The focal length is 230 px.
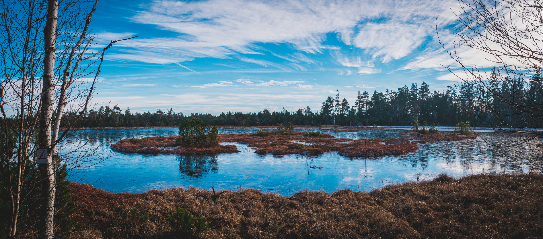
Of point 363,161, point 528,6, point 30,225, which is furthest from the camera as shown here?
point 363,161

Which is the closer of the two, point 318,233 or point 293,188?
point 318,233

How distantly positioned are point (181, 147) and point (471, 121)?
3016 inches

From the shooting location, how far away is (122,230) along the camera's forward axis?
569cm

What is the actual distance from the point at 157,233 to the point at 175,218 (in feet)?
2.19

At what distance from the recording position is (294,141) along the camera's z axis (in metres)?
30.4

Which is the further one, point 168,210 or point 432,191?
point 432,191

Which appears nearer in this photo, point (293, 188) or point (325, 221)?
point (325, 221)

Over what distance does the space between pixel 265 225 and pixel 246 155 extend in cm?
1506

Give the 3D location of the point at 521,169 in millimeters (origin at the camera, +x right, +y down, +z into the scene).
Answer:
(14209, 2851, 12953)

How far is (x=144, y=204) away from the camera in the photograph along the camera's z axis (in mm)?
7406

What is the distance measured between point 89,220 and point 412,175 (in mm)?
14472

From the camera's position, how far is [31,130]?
2861 mm

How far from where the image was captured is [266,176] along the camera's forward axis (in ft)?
43.4

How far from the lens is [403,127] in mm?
62750

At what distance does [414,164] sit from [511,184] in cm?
782

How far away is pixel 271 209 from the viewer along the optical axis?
7.34 metres

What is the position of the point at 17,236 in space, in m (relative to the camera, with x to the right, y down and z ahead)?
(-4.14, 1.91, 3.71)

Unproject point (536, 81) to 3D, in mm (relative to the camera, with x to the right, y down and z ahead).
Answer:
(4294, -615, 3689)

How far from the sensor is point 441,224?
576cm

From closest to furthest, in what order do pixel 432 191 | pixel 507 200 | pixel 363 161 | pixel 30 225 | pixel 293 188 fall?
pixel 30 225
pixel 507 200
pixel 432 191
pixel 293 188
pixel 363 161

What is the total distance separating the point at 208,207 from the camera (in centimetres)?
730

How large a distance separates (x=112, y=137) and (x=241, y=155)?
32.2 m
